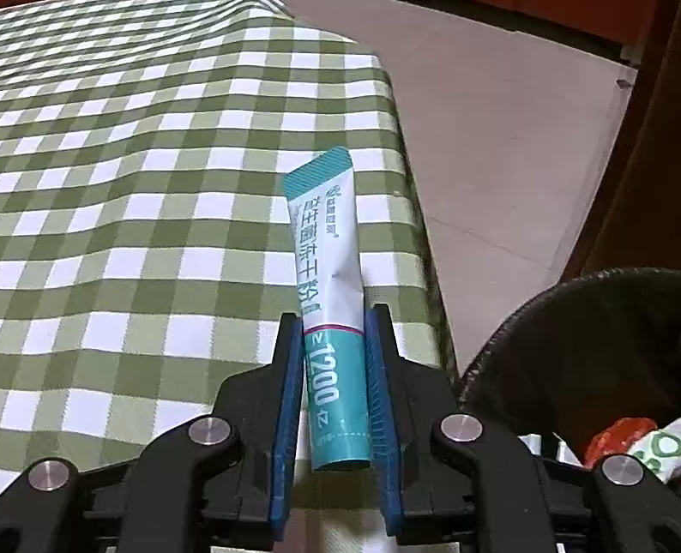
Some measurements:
Of point 575,137 and point 274,287, the one sitting further away is point 575,137.
From where the picture was taken, point 501,451 is about 0.08 m away.
Between point 418,503 and point 514,381, the nearer to the camera turns out to be point 418,503.
The camera is separated from point 585,87 by 1.32 m.
By my estimate, point 489,6 is 1.60 m from the camera.
